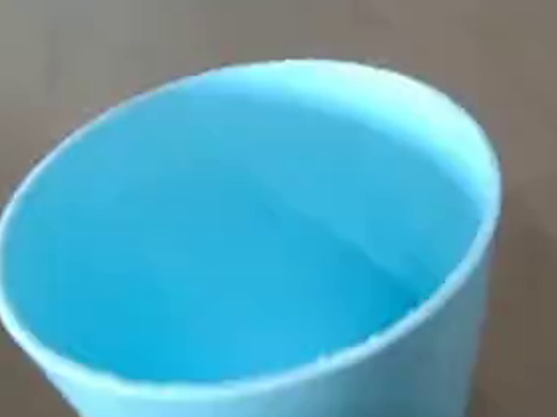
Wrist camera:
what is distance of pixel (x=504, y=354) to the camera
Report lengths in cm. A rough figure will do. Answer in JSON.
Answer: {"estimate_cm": 19}
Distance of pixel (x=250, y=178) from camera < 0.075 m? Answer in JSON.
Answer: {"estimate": false}
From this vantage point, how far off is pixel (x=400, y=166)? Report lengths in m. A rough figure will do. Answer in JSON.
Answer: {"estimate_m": 0.14}
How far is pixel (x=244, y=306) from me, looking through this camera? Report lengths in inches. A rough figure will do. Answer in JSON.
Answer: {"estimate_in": 7}
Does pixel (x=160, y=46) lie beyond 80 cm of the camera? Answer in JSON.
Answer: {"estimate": false}
